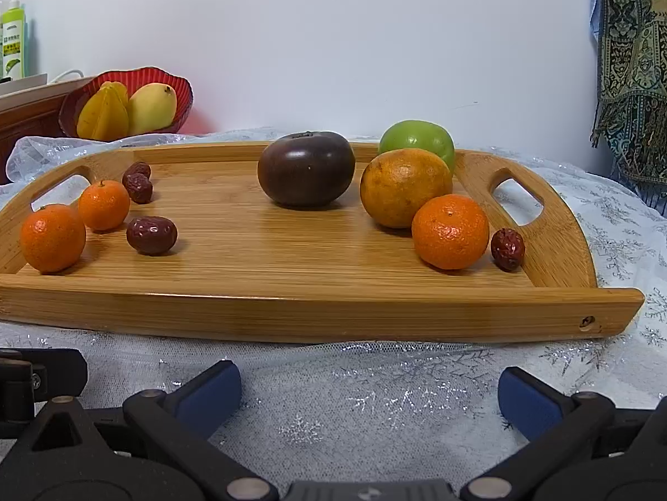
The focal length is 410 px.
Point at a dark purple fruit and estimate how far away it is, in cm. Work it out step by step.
Position in the image: (306, 168)
Edges: (257, 169), (354, 169)
Size in pixels = 354 - 257 = 97 px
Actual size ~ 6.4 cm
Depth = focal length * actual size / size in pixels = 410 * 6.4 / 97 = 27.1 cm
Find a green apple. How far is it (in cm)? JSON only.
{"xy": [410, 133], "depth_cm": 27.6}
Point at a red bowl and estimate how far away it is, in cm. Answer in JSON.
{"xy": [77, 98], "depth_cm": 49.1}
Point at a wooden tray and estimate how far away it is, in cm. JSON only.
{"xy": [251, 268], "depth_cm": 20.3}
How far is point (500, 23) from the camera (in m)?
0.593
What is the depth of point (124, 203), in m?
0.232
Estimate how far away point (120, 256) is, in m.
0.205
